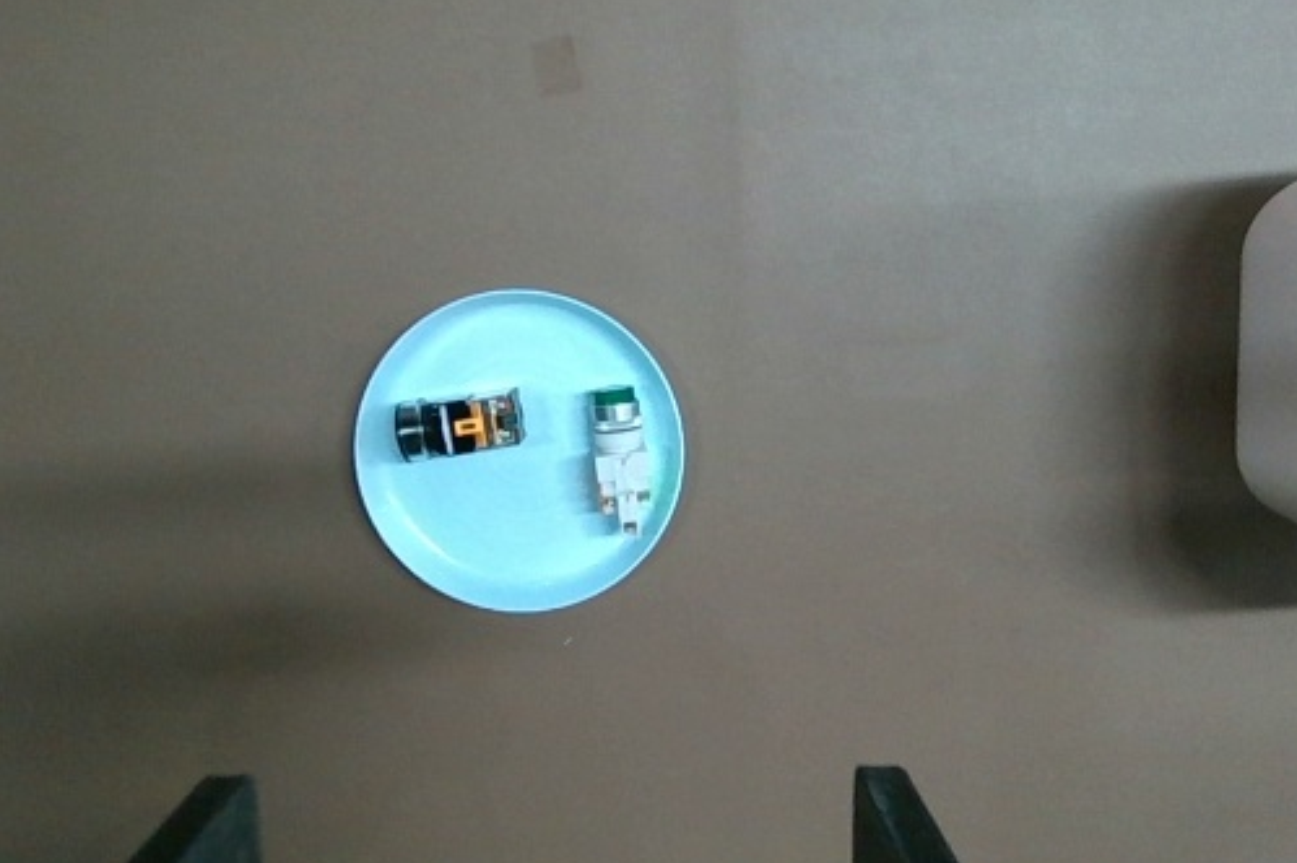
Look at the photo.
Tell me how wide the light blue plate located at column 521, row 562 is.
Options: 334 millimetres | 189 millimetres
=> 189 millimetres
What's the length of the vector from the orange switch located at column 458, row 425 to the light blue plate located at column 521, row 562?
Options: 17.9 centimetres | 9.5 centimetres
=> 9.5 centimetres
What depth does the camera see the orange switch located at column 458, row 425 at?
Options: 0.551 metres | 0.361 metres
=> 0.551 metres
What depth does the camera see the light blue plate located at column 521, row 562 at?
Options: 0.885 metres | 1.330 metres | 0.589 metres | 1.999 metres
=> 0.589 metres
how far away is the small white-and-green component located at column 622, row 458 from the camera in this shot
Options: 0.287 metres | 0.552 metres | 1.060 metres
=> 0.552 metres
